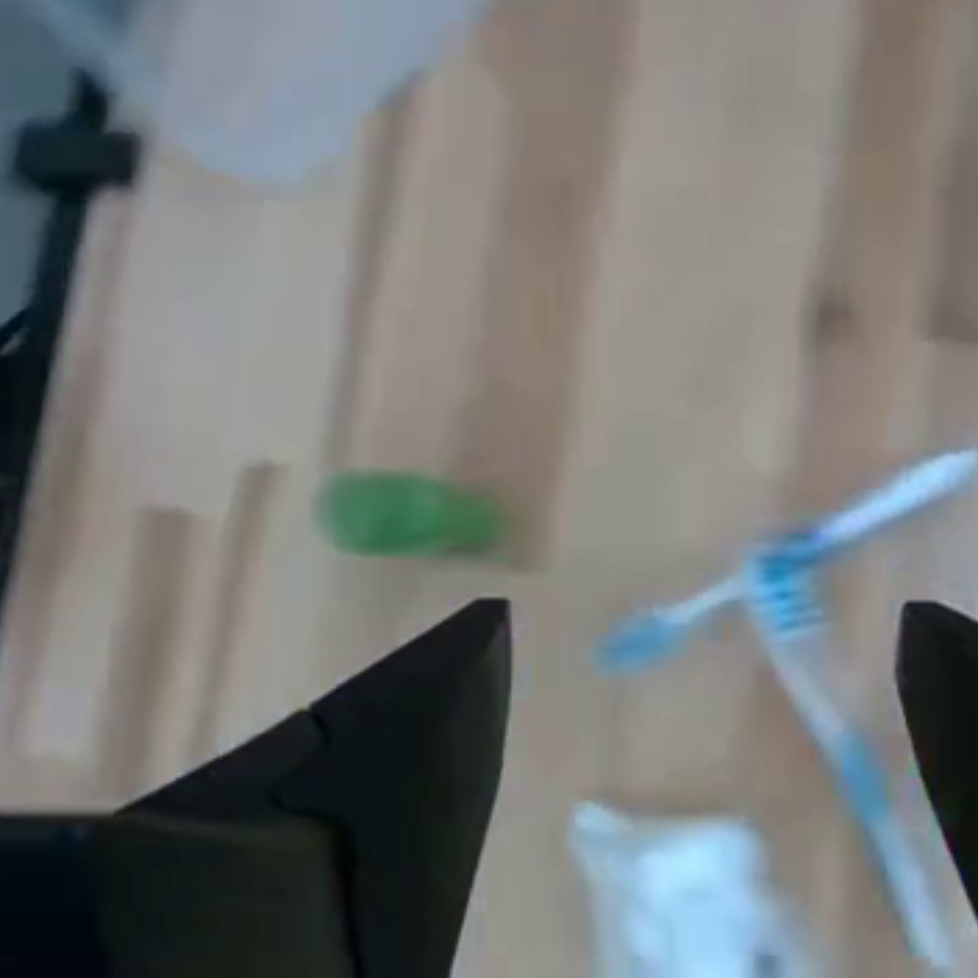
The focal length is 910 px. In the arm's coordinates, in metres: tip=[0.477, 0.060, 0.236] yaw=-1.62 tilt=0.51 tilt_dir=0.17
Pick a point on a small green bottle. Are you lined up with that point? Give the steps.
Small green bottle: pixel (387, 509)
Going straight down, the gripper lands at: (723, 617)
Gap right in the image: about -0.099 m
Gap up in the image: about 0.033 m
Image right, in the arm's axes = (cos(yaw), sin(yaw)) = (cos(-1.62), sin(-1.62)) = (-0.049, -0.999)
Image up, in the arm's axes = (-sin(yaw), cos(yaw)) = (0.999, -0.049)
Move = gap right * image right + gap up * image up = -0.099 * (-0.049, -0.999) + 0.033 * (0.999, -0.049) = (0.038, 0.097) m
Goal = tip + move = (0.477, 0.060) + (0.038, 0.097) = (0.515, 0.157) m
Length of the move = sqrt(0.038^2 + 0.097^2) = 0.104 m
Lined up (within 0.02 m)? 0.104 >= 0.02, so no
